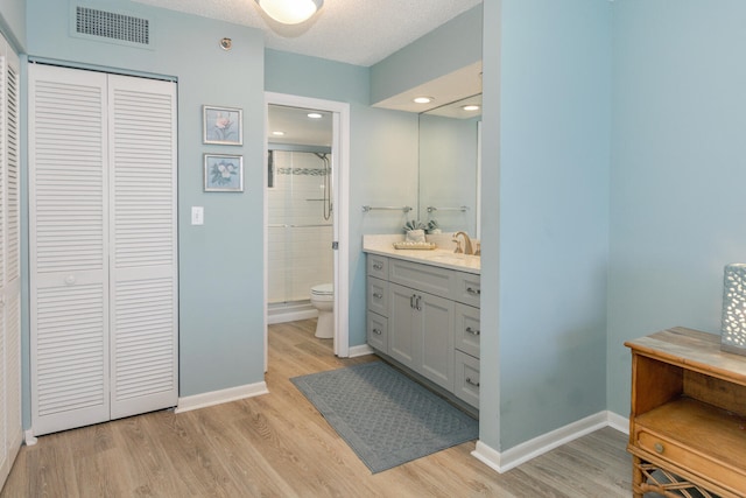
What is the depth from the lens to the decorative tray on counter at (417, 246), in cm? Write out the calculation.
Opposite edges: (393, 245), (436, 246)
Real span across the line of sight: about 34.8 cm
Span in the image = sqrt((436 - 393)^2 + (246 - 245)^2) = 43 px
Focal length: about 450 px
Depth = focal length * real span / span in the image = 450 * 34.8 / 43 = 364.2 cm
